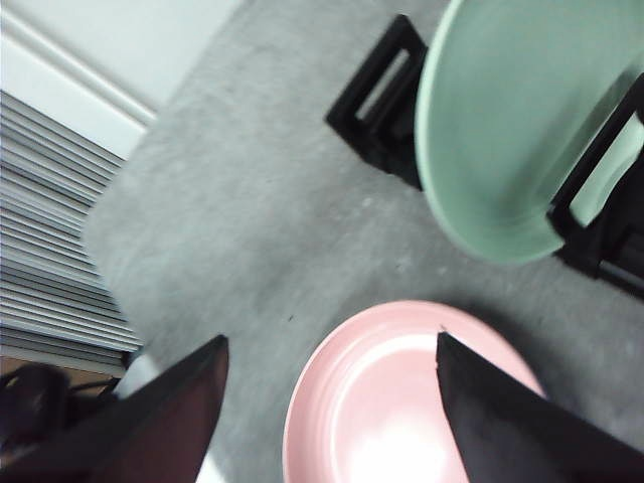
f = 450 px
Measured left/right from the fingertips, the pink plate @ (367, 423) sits 1.2 in right.
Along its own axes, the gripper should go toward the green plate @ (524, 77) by 4.6 in right and 2.5 in up.
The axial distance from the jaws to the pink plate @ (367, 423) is 7.1 in.
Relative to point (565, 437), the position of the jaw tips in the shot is higher.
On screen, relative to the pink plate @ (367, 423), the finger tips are higher.
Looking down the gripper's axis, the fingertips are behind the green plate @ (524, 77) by 7.3 in.
